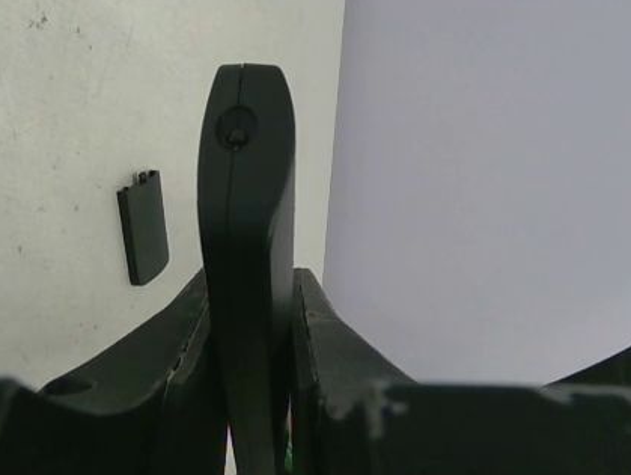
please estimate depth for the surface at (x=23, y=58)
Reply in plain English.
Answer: Seen from the camera, the surface at (x=23, y=58) lies at a depth of 8.7 inches.
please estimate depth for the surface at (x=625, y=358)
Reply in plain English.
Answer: Seen from the camera, the surface at (x=625, y=358) lies at a depth of 6.9 inches.
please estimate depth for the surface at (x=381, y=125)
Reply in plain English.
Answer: Seen from the camera, the surface at (x=381, y=125) lies at a depth of 34.2 inches.
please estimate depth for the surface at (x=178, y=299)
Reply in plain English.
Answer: Seen from the camera, the surface at (x=178, y=299) lies at a depth of 4.5 inches.
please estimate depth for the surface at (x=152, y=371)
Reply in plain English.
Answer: Seen from the camera, the surface at (x=152, y=371) lies at a depth of 3.2 inches.
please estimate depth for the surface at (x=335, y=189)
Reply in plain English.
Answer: Seen from the camera, the surface at (x=335, y=189) lies at a depth of 34.4 inches.
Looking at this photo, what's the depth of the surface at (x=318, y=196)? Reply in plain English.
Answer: The distance from the camera to the surface at (x=318, y=196) is 30.7 inches.
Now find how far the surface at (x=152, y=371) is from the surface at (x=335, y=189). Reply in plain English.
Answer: Going straight from the surface at (x=335, y=189) to the surface at (x=152, y=371) covers 31.5 inches.
